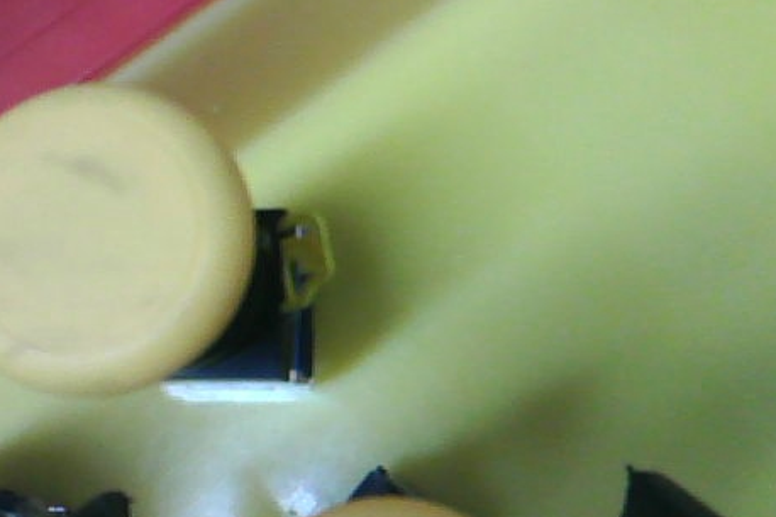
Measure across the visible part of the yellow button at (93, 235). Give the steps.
Real span ≈ 3.7 cm
Opposite edges: (93, 85), (93, 392)
Apparent span = 392 − 85 = 307 px
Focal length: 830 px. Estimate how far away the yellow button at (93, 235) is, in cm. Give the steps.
Depth = focal length × real span ÷ apparent span = 830 × 3.7 ÷ 307 = 10.0 cm
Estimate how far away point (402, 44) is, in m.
0.181
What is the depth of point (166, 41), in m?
0.154
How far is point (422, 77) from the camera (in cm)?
18.0
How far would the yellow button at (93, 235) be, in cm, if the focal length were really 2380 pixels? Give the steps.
Depth = focal length × real span ÷ apparent span = 2380 × 3.7 ÷ 307 = 28.7 cm
